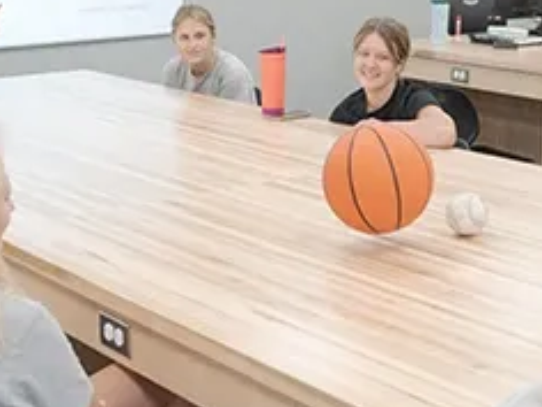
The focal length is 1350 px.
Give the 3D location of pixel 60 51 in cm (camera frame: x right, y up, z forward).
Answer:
(-102, 73, 660)

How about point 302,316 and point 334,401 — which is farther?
point 302,316

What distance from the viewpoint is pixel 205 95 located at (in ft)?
15.2

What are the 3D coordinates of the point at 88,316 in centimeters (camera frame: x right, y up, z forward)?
(-34, -21, 248)

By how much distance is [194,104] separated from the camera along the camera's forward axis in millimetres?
4419

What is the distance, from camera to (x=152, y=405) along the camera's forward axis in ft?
8.09

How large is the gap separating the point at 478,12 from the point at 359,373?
4847 mm

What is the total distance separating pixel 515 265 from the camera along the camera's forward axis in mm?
2462

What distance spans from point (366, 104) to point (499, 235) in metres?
1.39

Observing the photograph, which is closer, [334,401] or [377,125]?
[334,401]

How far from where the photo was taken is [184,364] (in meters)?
2.20

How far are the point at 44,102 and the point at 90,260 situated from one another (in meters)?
2.04

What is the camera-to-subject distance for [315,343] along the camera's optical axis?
205 centimetres

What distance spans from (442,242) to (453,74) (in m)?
3.46

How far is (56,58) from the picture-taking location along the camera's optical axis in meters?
6.59

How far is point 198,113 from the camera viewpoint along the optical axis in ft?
13.9

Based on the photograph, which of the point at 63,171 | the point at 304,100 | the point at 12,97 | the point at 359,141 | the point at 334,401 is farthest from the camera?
the point at 304,100

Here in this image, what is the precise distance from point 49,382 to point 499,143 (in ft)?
15.2

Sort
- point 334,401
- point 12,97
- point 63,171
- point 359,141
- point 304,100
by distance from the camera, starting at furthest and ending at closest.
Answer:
point 304,100 > point 12,97 > point 63,171 > point 359,141 > point 334,401

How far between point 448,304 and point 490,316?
0.30 feet

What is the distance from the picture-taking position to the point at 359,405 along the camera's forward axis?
179cm

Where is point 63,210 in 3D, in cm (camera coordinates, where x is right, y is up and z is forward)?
(-46, -2, 297)

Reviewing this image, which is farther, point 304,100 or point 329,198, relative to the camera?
point 304,100
